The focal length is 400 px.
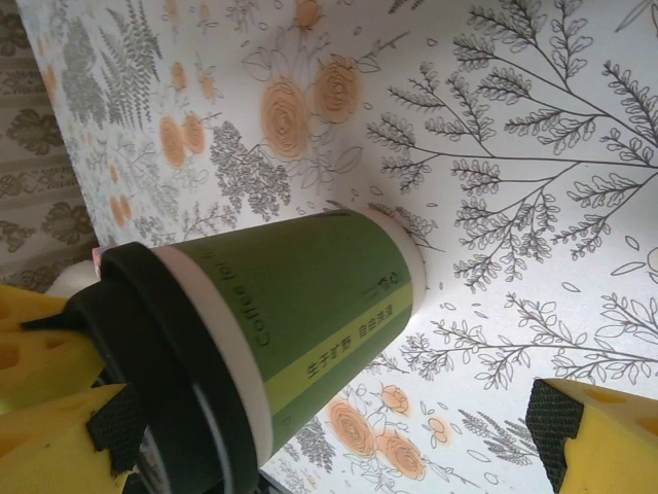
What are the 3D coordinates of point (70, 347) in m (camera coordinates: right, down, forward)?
(-0.081, 0.031, 0.124)

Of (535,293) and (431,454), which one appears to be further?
(431,454)

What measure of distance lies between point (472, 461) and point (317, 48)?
208mm

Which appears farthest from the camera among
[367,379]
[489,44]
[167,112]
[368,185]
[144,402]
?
[167,112]

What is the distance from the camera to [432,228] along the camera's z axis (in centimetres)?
16.8

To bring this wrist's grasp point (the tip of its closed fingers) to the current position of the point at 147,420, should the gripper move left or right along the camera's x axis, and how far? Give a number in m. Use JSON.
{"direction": "left", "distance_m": 0.046}

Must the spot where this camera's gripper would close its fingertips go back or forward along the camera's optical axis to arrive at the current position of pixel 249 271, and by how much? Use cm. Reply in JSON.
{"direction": "forward", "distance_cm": 2.8}

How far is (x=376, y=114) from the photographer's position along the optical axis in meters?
0.171

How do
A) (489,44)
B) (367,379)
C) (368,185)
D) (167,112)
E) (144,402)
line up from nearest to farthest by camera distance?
1. (144,402)
2. (489,44)
3. (368,185)
4. (367,379)
5. (167,112)

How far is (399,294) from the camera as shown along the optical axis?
0.534 feet

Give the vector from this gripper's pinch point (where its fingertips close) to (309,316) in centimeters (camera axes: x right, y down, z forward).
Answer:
(-0.8, -1.4, 3.2)

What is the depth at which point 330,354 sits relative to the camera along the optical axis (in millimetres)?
130

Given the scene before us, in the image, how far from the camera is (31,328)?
12.3 centimetres

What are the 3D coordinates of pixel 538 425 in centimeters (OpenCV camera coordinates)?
(4.7, 4.1, 9.1)

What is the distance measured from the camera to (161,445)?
0.315ft

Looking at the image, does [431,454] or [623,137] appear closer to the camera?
[623,137]

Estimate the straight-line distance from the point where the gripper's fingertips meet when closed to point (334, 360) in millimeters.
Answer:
39

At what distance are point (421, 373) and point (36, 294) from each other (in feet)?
0.540

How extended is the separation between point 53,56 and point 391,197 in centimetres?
51.3

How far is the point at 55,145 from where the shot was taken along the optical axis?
2.028 feet

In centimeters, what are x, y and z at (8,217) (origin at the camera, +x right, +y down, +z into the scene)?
(-47.5, -4.3, 58.3)

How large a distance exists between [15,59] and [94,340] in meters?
0.682

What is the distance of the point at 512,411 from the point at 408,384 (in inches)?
2.13

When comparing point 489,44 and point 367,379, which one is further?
point 367,379

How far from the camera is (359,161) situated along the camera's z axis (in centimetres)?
18.6

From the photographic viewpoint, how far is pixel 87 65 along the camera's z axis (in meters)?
0.406

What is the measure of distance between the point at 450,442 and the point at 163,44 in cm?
31.1
